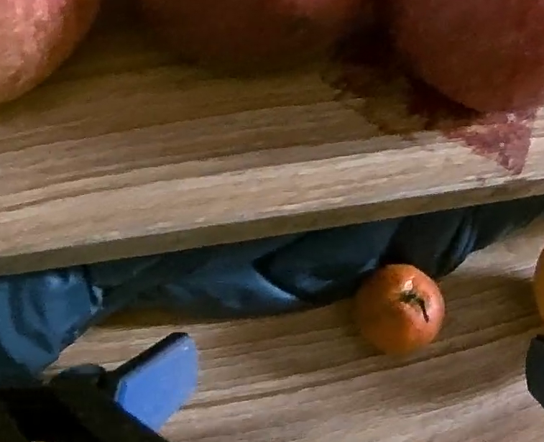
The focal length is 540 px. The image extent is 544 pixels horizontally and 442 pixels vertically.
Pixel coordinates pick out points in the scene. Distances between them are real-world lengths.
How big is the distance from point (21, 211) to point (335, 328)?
109 millimetres

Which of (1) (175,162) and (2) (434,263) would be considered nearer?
(1) (175,162)

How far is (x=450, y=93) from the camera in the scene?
130mm

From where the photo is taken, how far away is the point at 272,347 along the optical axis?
17.6 cm

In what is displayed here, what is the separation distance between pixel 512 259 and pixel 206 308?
0.391 ft

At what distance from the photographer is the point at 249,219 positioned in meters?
0.124

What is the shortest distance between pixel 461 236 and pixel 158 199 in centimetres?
10.3

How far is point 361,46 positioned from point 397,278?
0.073m

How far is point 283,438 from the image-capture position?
16.2 cm

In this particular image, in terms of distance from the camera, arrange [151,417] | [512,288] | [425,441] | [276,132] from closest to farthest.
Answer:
[151,417]
[276,132]
[425,441]
[512,288]

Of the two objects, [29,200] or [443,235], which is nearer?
[29,200]

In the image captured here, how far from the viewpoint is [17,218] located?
0.393 ft

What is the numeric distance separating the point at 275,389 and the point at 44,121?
0.109m

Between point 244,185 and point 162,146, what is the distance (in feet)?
0.077

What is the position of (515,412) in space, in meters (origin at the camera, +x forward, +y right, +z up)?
(0.167, 0.085, -0.070)

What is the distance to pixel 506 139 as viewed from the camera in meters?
0.138

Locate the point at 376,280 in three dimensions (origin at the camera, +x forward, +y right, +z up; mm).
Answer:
(169, 33, -19)

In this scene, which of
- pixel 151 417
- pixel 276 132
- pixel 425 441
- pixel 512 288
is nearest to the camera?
pixel 151 417

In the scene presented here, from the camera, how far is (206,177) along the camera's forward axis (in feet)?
0.418

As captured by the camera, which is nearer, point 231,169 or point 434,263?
point 231,169

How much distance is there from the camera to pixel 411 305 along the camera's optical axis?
161mm

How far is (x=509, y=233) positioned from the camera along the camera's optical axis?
20.0 centimetres

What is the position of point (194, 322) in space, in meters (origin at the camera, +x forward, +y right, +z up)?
(0.178, -0.027, -0.034)
